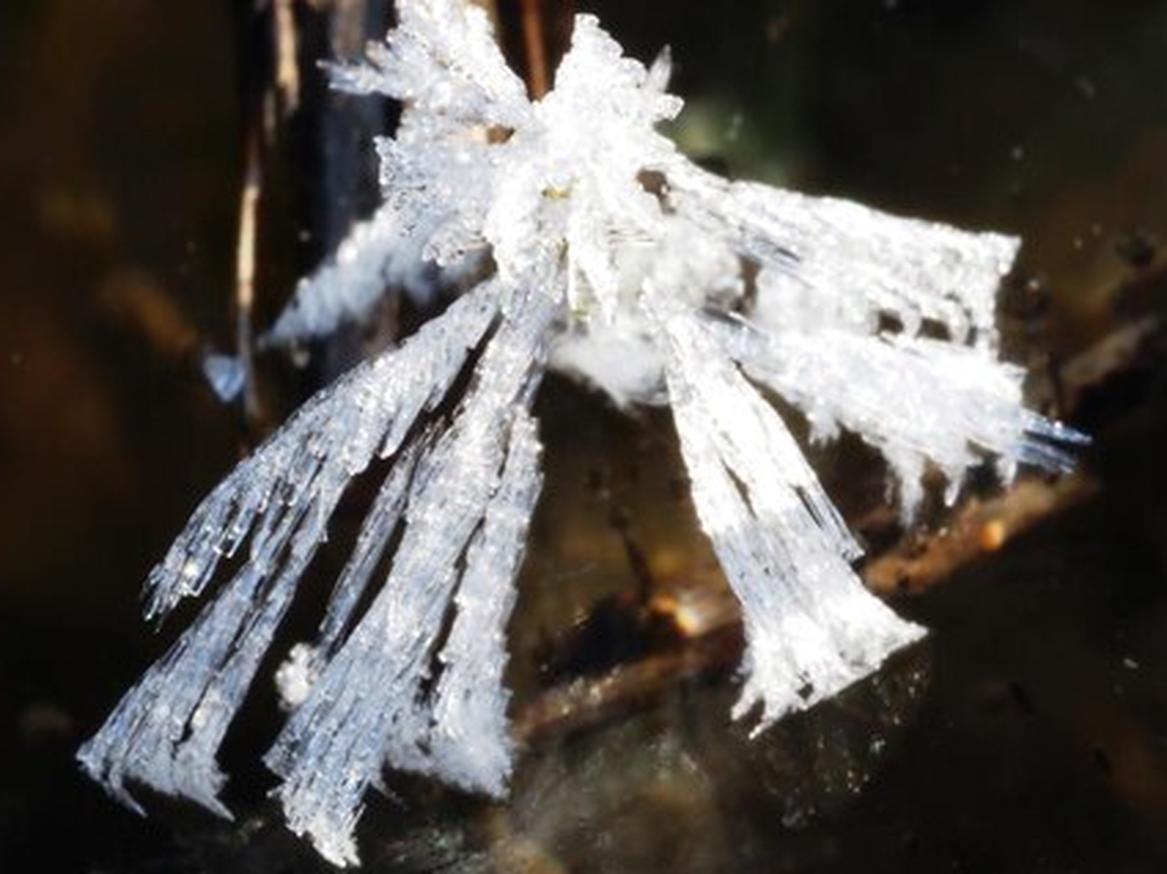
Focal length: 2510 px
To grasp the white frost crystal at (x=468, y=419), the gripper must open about 31 mm.
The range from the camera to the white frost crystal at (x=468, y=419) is 72 mm.
